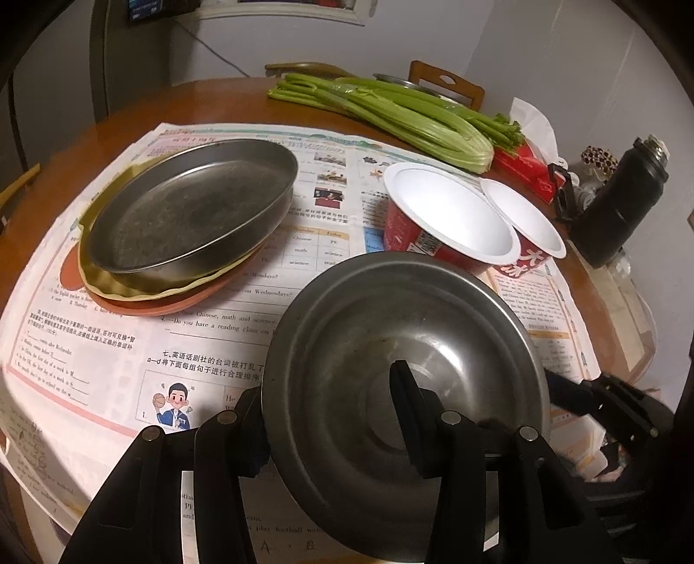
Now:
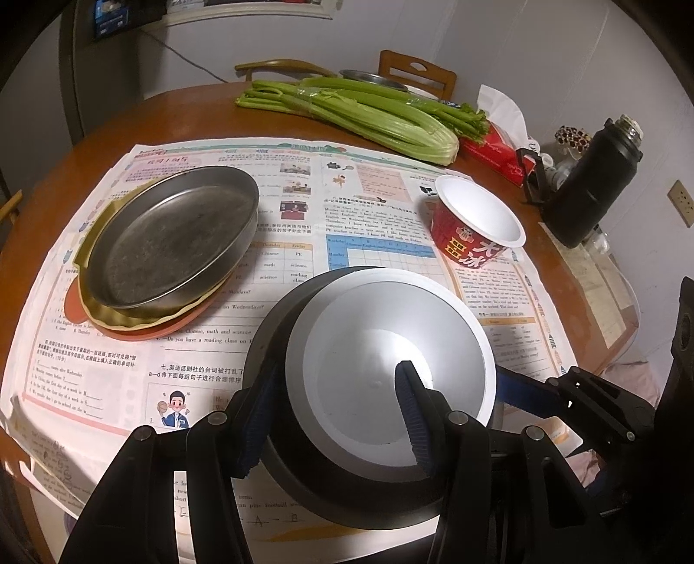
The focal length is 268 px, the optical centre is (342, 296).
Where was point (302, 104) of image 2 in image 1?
[337, 100]
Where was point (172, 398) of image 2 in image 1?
[172, 391]
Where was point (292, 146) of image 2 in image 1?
[327, 137]
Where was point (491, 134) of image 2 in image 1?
[523, 147]
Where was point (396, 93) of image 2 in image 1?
[431, 98]
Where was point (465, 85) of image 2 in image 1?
[492, 101]
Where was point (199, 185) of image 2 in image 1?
[231, 159]
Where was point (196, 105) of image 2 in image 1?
[227, 94]
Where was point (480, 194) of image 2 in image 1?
[519, 201]
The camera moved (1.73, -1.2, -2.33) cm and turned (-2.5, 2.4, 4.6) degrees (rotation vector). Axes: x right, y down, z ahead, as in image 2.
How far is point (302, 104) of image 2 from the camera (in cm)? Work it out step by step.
In image 1: (337, 100)
Lens distortion: too large to triangulate
Depth: about 35.3 cm
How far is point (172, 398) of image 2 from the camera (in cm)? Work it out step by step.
In image 1: (172, 391)
Lens distortion: too large to triangulate
Depth: about 13.0 cm
